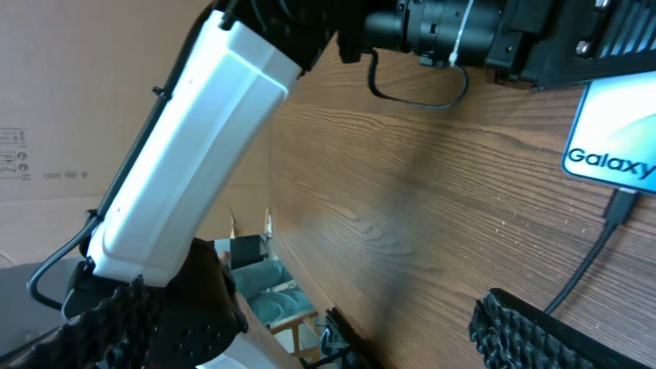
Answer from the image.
In camera terms, does the TCP go up or down to point at the white strap at 458,32? -> up
how far in front of the tool tip is the white strap at 458,32, along the approach
Answer in meters. -> 0.147 m
My fingers vs the white strap at 458,32: how far apart, left to right? Answer in meters. -> 0.079 m to the right
